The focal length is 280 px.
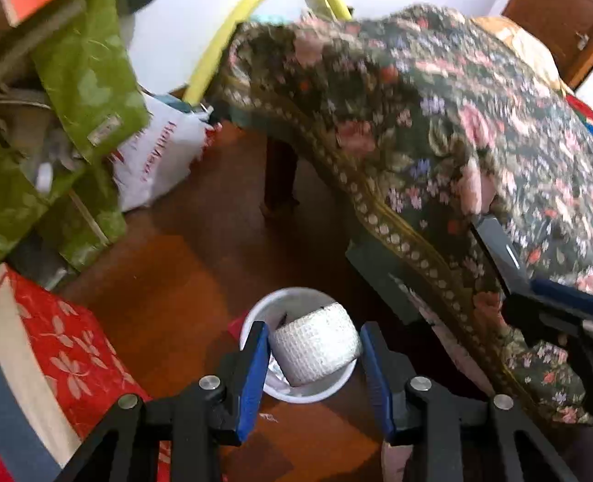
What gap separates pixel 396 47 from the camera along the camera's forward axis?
1.039ft

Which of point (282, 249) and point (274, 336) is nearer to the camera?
point (274, 336)

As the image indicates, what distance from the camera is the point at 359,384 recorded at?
22.31 inches

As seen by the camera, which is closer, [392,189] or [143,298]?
[392,189]

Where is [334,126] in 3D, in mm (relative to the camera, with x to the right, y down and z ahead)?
(46, -144, 331)

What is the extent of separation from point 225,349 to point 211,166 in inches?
20.21

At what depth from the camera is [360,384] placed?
1.861 feet

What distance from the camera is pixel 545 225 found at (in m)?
0.235

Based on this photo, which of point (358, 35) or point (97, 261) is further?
point (97, 261)

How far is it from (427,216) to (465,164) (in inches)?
3.05

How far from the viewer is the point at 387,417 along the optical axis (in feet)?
0.199

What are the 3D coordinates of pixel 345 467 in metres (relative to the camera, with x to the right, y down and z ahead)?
(0.101, 0.504, 0.474)

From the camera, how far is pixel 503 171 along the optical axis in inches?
9.52

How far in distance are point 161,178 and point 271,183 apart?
1.010ft

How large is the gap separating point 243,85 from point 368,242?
0.297 metres

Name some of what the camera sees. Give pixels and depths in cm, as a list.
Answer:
- floral blanket (477,138): 24.4 cm
- white roll (316,347): 9.3 cm
- white bin (344,379): 39.6 cm

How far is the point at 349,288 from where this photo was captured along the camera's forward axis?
2.197 feet

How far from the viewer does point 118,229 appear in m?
0.630
